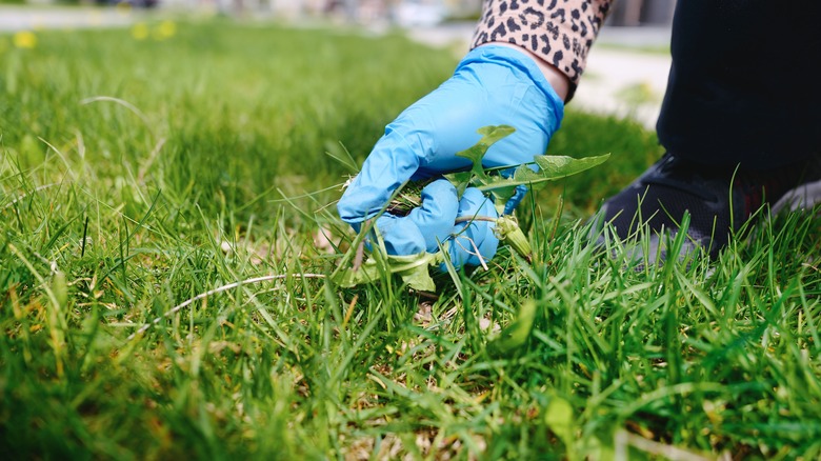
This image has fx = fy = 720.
Determine whether the blue latex glove near column 447, row 136 is narrower than 0.2 m. (yes/no)
yes
Do you think the glove cuff near column 521, row 69 or the dandelion leaf near column 393, row 265 is closer to the camera? Reply in plain English.
Pretty sure it's the dandelion leaf.
Measure the glove cuff near column 521, row 69 to the dandelion leaf near column 393, row 265, straight line. Reply in plain English.
I'd say 0.19 m.
How much distance separates the camera from the blue latex glove near column 447, row 136? Reply in plain English.
That's 0.48 m.
